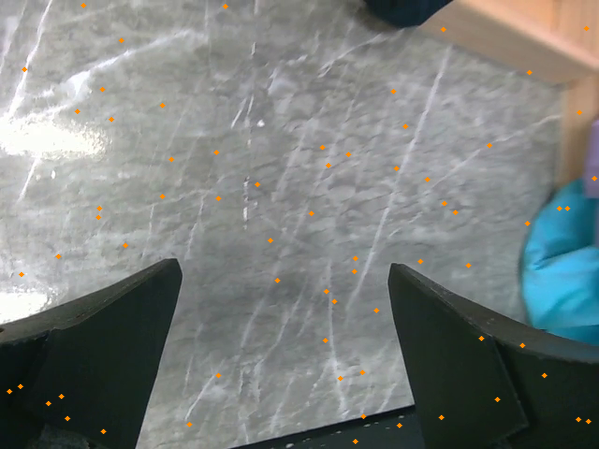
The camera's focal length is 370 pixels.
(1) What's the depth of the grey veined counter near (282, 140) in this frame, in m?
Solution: Around 0.289 m.
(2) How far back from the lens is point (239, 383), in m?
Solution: Around 0.286 m.
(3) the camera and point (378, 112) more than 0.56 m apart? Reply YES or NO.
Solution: NO.
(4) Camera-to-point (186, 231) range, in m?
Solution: Around 0.262 m.
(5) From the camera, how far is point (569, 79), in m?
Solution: Around 0.415 m.
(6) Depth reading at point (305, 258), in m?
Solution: Around 0.304 m.
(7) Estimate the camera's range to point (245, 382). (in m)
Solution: Around 0.288 m.
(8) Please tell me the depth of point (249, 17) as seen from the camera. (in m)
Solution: Around 0.272 m.
